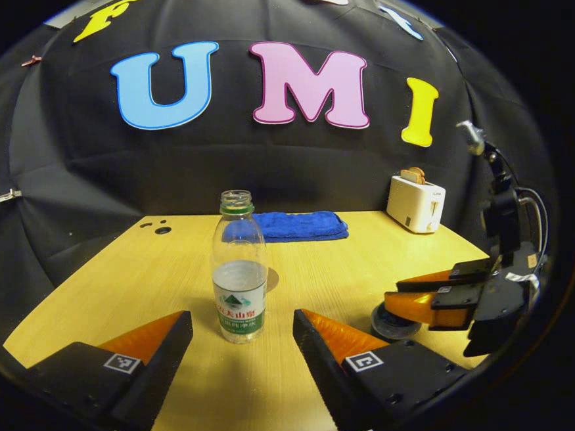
Along the depth axis, the surface at (71, 171) lies beyond the surface at (183, 362) by 22.0 centimetres.
Measured from the camera, the surface at (354, 205) is 75.5 centimetres away.
Between the surface at (221, 282) and the surface at (165, 325), the lens is nearest to the surface at (165, 325).
Looking through the camera, the surface at (371, 155) is about 65.1 centimetres away.
The distance from the camera to the surface at (284, 272) is 42.8 centimetres.
